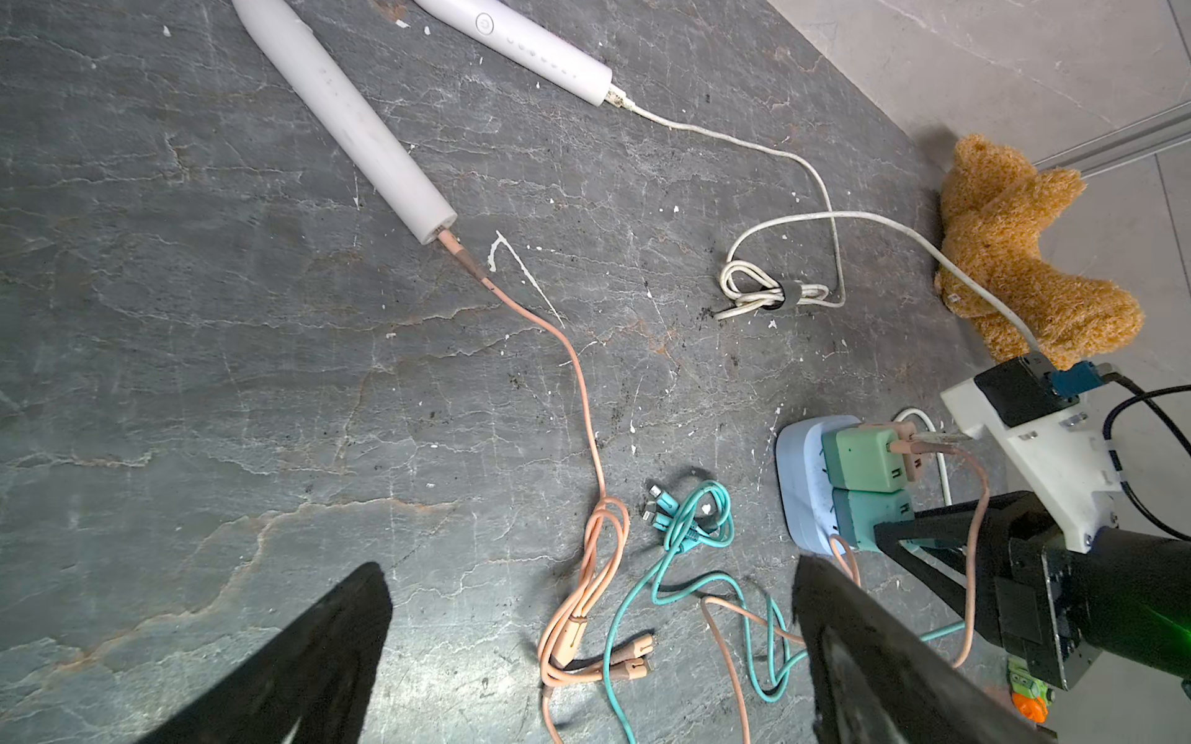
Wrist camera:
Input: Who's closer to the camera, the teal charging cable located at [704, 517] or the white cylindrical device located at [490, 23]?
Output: The white cylindrical device.
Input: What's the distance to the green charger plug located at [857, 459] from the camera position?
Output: Around 30.5cm.
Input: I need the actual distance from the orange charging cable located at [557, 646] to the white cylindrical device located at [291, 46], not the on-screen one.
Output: Around 31.1cm.
